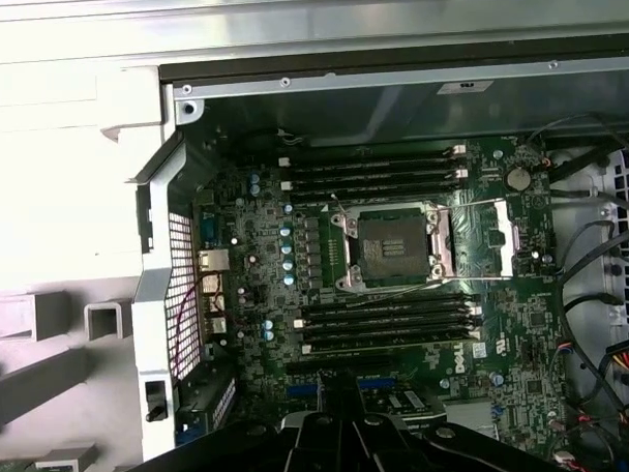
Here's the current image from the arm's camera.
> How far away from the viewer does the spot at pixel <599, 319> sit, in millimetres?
about 367 millimetres
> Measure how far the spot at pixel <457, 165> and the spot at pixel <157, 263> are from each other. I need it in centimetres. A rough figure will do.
about 25 centimetres
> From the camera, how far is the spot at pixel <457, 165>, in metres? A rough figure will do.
about 0.35 metres
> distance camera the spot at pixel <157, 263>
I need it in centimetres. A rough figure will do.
about 22 centimetres
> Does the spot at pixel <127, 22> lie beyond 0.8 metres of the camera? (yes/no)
no
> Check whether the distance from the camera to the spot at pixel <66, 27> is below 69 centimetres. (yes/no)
yes
